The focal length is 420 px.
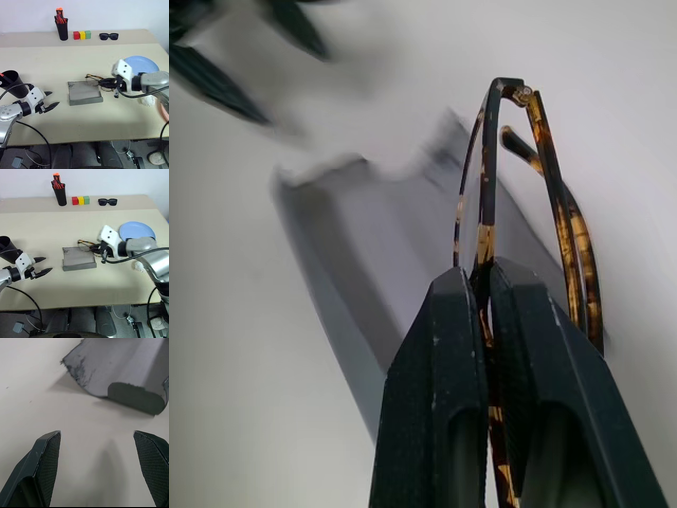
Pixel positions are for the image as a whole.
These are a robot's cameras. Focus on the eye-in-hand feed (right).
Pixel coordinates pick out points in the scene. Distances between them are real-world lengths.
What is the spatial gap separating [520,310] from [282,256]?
0.610 feet

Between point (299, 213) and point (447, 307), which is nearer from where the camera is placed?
point (447, 307)

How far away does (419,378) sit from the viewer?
6.4cm

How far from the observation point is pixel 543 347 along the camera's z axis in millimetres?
63

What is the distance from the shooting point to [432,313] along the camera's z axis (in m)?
0.073

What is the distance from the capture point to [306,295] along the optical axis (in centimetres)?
21.9

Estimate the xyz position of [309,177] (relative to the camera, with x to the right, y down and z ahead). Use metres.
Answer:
(-0.070, -0.047, 0.259)

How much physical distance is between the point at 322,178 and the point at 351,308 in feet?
0.294

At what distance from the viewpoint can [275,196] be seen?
24.9 cm

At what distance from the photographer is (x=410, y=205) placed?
257 millimetres

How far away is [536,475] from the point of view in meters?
0.063

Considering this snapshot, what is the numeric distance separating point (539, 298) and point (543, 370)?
0.015 m

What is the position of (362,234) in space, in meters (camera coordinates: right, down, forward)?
(-0.035, -0.011, 0.243)

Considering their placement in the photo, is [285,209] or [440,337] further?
[285,209]

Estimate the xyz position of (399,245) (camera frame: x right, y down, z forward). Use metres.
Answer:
(-0.013, -0.005, 0.243)

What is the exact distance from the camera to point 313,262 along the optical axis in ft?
0.752

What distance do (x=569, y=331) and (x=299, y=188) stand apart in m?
0.218

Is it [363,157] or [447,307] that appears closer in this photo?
[447,307]

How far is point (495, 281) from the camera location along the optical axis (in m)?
0.081

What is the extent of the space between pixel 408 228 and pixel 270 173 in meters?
0.091
